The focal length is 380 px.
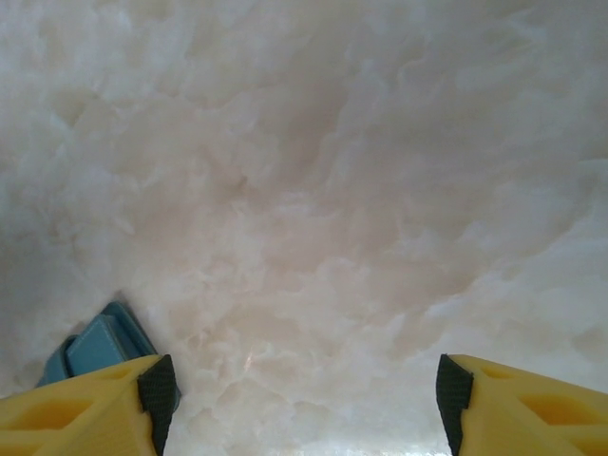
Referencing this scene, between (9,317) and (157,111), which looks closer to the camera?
(157,111)

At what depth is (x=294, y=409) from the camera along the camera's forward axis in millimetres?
186

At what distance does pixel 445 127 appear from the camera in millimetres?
160

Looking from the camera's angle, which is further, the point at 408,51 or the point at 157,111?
the point at 157,111

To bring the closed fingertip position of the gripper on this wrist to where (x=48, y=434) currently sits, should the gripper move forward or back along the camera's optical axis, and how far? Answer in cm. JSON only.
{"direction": "back", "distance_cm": 3.6}

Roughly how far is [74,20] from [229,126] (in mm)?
153

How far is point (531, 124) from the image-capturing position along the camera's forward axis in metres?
0.147

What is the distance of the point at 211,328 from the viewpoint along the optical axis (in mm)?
206

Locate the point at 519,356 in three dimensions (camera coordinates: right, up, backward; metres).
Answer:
(0.086, -0.050, -0.148)

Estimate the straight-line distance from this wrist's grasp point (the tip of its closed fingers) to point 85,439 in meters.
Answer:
0.050

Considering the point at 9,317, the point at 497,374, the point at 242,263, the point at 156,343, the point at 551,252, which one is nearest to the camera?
the point at 497,374

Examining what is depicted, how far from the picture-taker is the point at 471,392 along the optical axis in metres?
0.075

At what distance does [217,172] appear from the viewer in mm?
205

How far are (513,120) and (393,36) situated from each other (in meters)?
0.065

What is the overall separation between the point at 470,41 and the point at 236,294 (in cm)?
16.2

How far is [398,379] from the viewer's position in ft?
0.546

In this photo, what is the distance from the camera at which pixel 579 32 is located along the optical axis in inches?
5.57

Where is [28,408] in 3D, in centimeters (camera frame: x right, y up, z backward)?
(-4.9, -3.1, -6.6)

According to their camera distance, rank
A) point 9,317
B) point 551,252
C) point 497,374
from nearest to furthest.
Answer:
1. point 497,374
2. point 551,252
3. point 9,317

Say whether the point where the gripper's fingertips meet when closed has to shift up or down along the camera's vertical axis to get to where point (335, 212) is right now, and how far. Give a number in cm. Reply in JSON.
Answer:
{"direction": "up", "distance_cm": 4.5}

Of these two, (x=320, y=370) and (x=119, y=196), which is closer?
(x=320, y=370)

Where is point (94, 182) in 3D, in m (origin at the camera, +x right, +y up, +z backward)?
(-0.137, 0.032, -0.243)

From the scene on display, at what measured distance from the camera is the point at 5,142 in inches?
11.08

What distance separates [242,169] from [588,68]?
0.508 feet

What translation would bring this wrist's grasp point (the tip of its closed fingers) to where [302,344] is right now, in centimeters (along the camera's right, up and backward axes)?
(-0.1, -2.0, -9.1)

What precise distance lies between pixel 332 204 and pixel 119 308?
0.479 feet

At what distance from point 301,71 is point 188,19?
8.3 cm
